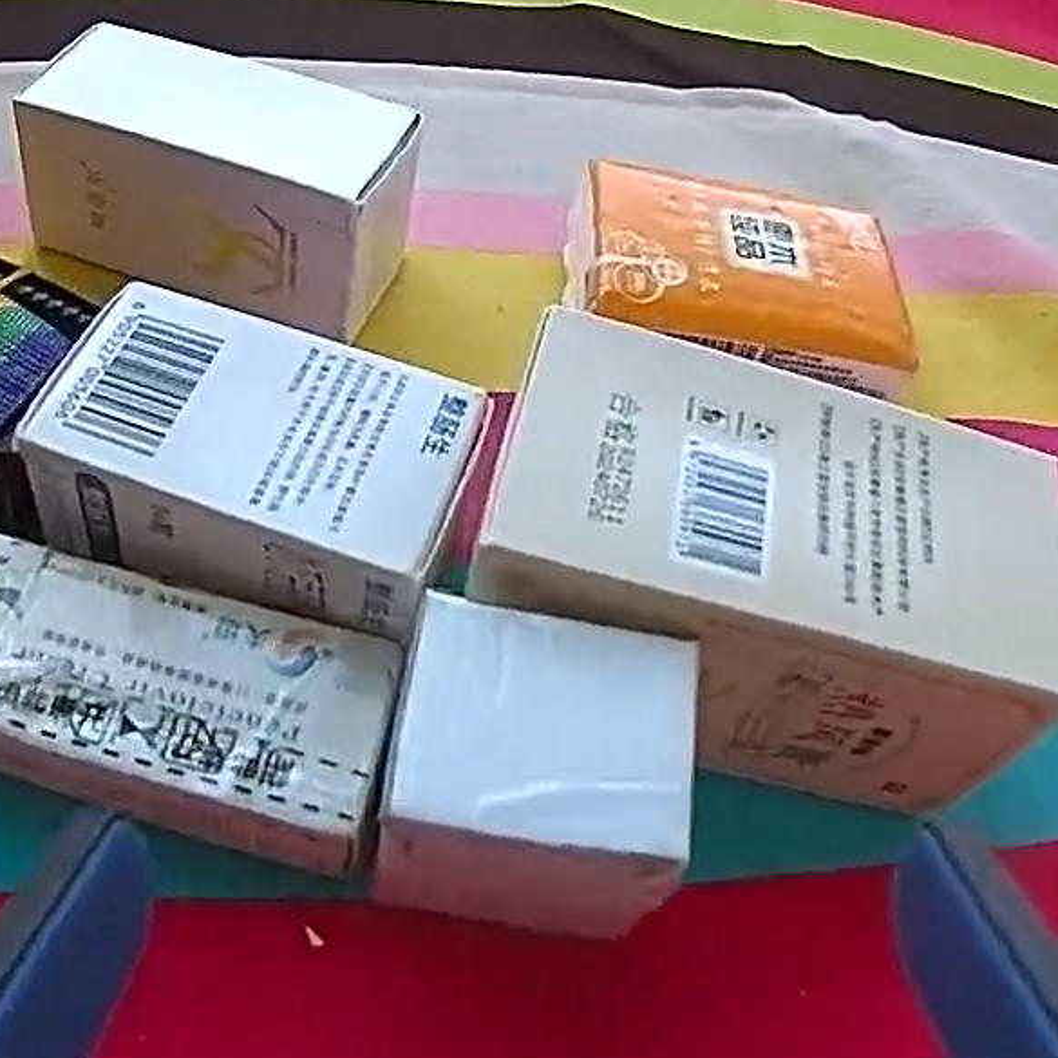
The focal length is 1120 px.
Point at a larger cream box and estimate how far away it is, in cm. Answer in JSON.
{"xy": [782, 552], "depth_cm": 15.9}
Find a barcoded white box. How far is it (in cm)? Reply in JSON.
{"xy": [257, 462], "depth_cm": 16.4}
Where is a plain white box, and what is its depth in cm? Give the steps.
Position in the image: (538, 760)
Edges: (391, 746), (692, 800)
Size in pixels = √((692 − 391)² + (800 − 746)²) = 306 px
Actual size ≈ 3.9 cm
Distance = focal length × actual size / size in pixels = 1120 × 3.9 / 306 = 14.3 cm
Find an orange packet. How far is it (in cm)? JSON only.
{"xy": [746, 263], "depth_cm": 23.0}
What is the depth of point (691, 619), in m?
0.15
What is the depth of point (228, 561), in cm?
16.5
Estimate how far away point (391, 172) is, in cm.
21.2
